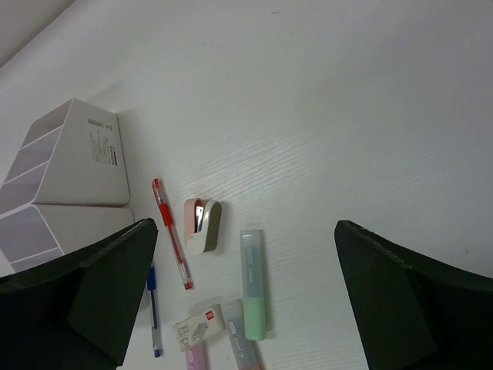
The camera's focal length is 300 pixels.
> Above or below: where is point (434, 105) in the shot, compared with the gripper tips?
Above
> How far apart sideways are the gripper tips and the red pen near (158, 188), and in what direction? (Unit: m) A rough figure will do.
Left 0.12 metres
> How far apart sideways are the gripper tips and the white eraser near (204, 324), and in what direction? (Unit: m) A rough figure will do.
Left 0.04 metres
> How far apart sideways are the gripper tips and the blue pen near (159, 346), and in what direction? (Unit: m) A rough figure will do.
Left 0.11 metres
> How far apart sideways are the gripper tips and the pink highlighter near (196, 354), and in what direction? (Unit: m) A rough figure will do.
Left 0.06 metres
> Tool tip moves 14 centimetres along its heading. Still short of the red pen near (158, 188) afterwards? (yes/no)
Yes
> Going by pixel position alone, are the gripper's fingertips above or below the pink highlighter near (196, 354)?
Above
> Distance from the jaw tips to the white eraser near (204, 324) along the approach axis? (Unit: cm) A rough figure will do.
~2 centimetres
